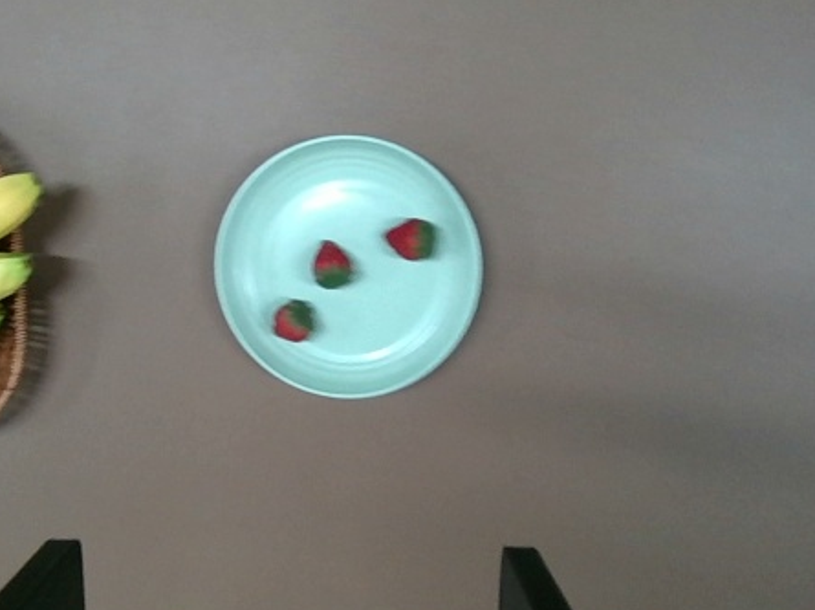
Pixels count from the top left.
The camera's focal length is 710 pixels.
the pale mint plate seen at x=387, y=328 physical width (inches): 7.9
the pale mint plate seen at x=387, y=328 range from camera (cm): 55.7
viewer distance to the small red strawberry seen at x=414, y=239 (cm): 52.4
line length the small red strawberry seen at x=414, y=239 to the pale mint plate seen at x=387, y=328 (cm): 7.7
